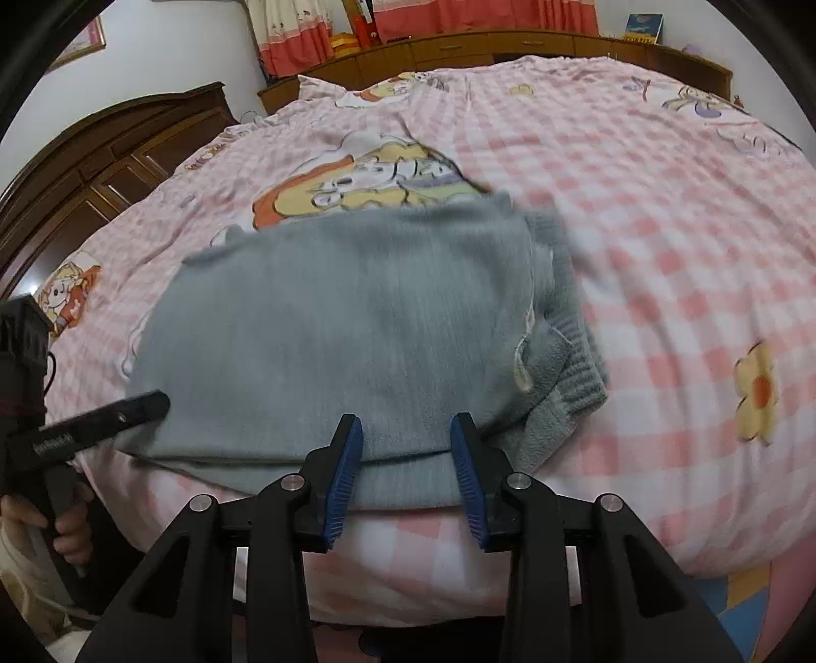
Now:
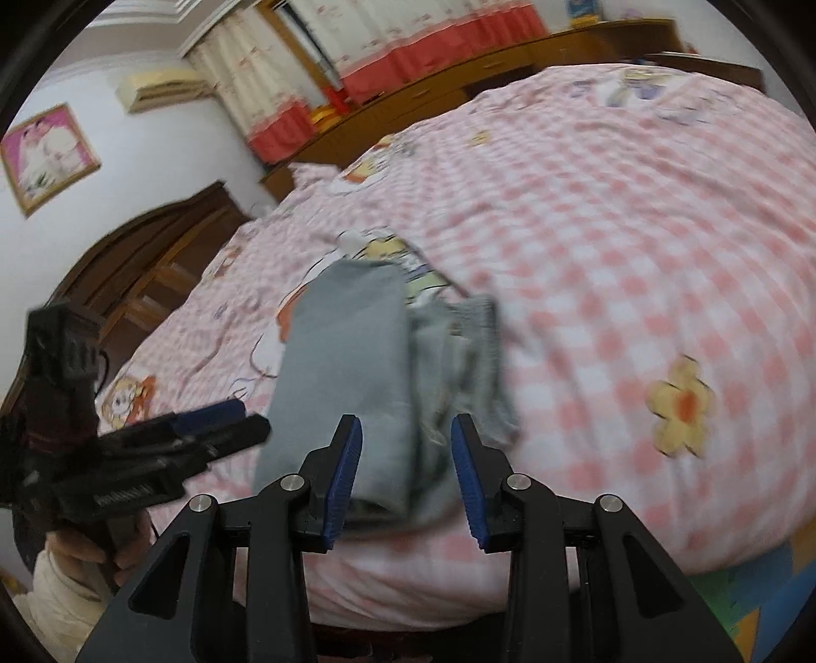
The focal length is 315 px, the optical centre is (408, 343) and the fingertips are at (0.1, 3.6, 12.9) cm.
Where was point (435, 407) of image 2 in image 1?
[512, 330]
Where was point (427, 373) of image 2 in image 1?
[489, 280]
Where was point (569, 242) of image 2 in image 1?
[636, 195]
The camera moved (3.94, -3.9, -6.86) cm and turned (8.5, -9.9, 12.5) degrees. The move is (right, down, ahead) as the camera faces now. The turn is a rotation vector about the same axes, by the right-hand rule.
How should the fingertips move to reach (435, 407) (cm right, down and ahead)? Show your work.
Same point in image 1: (512, 330)
Lens distortion: small
With the camera's turn undone = (512, 330) rotated by (-8.5, 9.9, -12.5) degrees = (576, 347)
Shift in x = 576 - 435 = 141 px
Pixels from centre = 576 - 408 = 168 px
Depth = (focal length · move right - pixels from centre · move ahead) / shift = (315 · 3.94 - 168 · (-6.86)) / 141 = (1241.1 - (-1152.48)) / 141 = 2393.58 / 141 = 17.0 cm
Right of the camera = (x - centre x) · depth / focal length = (435 - 408) · 17.0 / 315 = 1.5 cm
Down from the camera = (y - centre y) · depth / focal length = (407 - 343) · 17.0 / 315 = 3.5 cm
Offset = (right, down, depth) - fingertips = (1.5, 3.5, 17.0) - (0.1, 3.6, 12.9) = (1.4, -0.1, 4.1) cm
Is that point where the fingertips would close? no
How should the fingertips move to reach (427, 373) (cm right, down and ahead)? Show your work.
Same point in image 1: (489, 280)
Lens distortion: small
With the camera's turn undone = (489, 280) rotated by (-8.5, 9.9, -12.5) degrees = (536, 303)
Shift in x = 536 - 427 = 109 px
Pixels from centre = 536 - 408 = 128 px
Depth = (focal length · move right - pixels from centre · move ahead) / shift = (315 · 3.94 - 128 · (-6.86)) / 109 = (1241.1 - (-878.08)) / 109 = 2119.18 / 109 = 19.4 cm
Right of the camera = (x - centre x) · depth / focal length = (427 - 408) · 19.4 / 315 = 1.2 cm
Down from the camera = (y - centre y) · depth / focal length = (373 - 343) · 19.4 / 315 = 1.8 cm
Offset = (right, down, depth) - fingertips = (1.2, 1.8, 19.4) - (0.1, 3.6, 12.9) = (1.1, -1.8, 6.5) cm
Is that point where the fingertips would close? no
